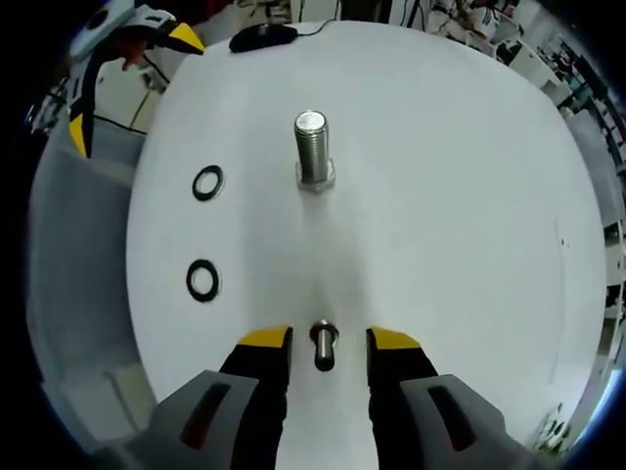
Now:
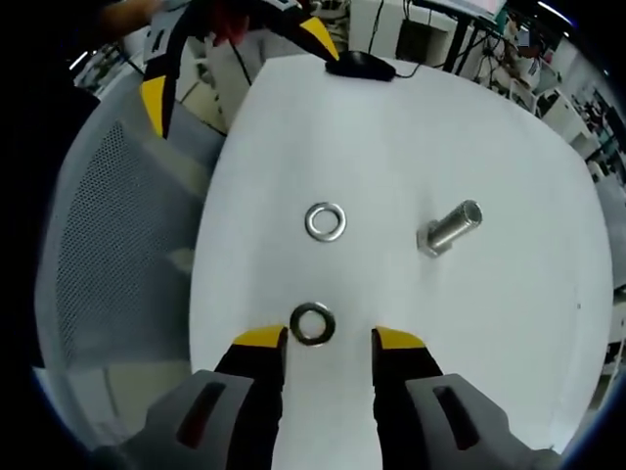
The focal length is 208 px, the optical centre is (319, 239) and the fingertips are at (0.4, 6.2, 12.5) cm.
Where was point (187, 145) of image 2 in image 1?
[116, 154]
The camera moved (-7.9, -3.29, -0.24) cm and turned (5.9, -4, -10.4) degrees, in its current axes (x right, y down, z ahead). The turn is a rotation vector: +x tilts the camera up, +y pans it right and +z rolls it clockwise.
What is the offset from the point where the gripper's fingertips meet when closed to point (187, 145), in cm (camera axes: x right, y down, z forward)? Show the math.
Match in image 1: (116, 154)
Lens distortion: too large to triangulate
Depth by eye ≈ 17.7 cm
Right of the camera ≈ -14.6 cm
Down from the camera ≈ -10.4 cm
Offset = (right, down, depth) − fingertips = (-14.6, -10.4, 17.7) − (0.4, 6.2, 12.5) = (-15.0, -16.6, 5.2) cm
If I closed now, would that point be between the fingertips? no
